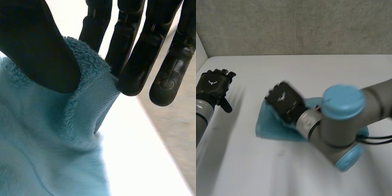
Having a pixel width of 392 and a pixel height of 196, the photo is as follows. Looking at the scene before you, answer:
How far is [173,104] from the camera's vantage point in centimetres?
69.1

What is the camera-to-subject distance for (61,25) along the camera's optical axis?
64.6 centimetres

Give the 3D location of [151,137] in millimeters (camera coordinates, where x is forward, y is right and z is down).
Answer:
(617, 172, 128)

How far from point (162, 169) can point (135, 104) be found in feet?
0.87

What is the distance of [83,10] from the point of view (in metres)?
0.65

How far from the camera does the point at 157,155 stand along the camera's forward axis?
22.18 inches

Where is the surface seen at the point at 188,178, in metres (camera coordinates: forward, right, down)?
(0.572, 0.272, 0.244)

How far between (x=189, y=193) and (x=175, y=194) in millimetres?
91

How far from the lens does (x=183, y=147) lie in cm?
61.6

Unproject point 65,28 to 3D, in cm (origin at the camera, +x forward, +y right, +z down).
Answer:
(65.7, -10.7, -23.2)

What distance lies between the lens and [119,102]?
2.022 ft

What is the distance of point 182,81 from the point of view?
70.0 centimetres

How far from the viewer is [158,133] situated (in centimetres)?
68.6

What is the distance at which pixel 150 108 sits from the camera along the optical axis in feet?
2.46
